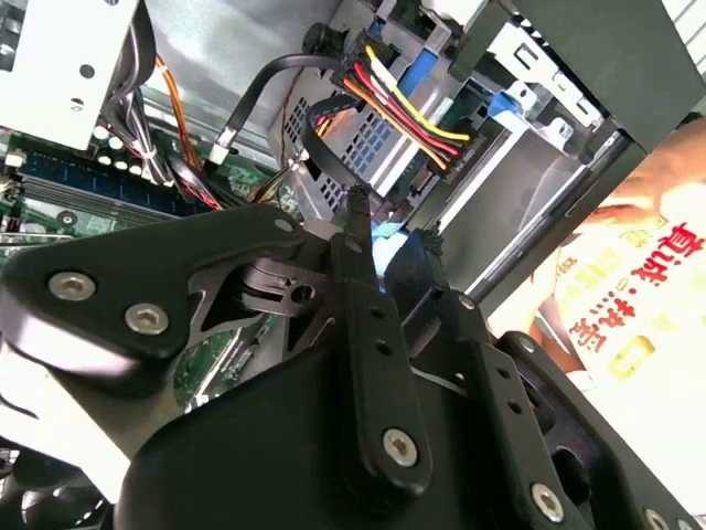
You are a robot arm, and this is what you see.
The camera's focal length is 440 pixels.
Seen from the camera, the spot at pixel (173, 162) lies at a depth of 0.235 m.
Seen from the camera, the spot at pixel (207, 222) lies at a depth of 0.096 m.
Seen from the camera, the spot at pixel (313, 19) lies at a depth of 0.278 m.
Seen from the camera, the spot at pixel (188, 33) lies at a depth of 0.259 m.
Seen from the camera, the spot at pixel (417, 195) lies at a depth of 0.204 m.
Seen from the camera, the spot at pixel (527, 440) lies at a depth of 0.076 m.
